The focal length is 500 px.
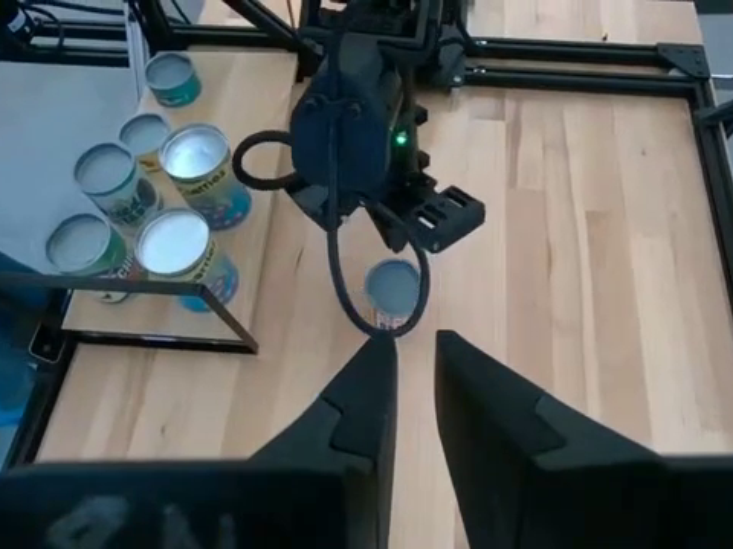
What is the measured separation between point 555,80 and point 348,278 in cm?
39.9

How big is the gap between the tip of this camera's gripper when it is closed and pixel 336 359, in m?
0.432

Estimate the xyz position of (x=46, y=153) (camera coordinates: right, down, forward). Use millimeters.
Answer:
(-1153, -437, 1754)

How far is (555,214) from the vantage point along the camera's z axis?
596mm

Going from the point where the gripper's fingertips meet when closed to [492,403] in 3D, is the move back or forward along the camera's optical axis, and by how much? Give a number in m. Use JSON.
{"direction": "back", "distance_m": 0.038}

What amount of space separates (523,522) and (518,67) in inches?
28.46

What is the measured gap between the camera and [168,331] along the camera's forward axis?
0.508m

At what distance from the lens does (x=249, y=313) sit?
0.516m

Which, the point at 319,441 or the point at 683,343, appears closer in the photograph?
the point at 319,441

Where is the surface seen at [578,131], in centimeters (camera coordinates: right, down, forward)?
(27.8, -18.8, 64.7)

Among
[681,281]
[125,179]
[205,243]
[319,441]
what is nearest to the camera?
[319,441]

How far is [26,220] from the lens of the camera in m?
1.632

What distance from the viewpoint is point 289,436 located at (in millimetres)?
60

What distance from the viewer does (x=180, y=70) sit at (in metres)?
0.622

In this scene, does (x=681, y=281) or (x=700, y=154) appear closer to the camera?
(x=681, y=281)

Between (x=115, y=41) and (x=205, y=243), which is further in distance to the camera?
(x=115, y=41)

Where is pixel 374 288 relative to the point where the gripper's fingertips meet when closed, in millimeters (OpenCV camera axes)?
(-1, -3, 409)

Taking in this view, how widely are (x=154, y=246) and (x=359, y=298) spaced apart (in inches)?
8.86

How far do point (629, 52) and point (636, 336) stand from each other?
407mm

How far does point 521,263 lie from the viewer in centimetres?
57.1

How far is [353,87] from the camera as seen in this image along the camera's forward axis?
26.7cm

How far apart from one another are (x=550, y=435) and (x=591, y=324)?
0.526 m

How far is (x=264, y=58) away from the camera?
2.181 ft

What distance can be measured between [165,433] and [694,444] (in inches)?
20.82

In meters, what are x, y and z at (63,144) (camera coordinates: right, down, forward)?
(-1.100, -0.474, 1.768)

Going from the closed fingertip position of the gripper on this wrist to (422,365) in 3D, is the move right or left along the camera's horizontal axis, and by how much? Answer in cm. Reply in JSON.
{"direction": "right", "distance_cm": 4.9}

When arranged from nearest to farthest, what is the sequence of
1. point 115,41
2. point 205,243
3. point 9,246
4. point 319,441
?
point 319,441 → point 205,243 → point 115,41 → point 9,246
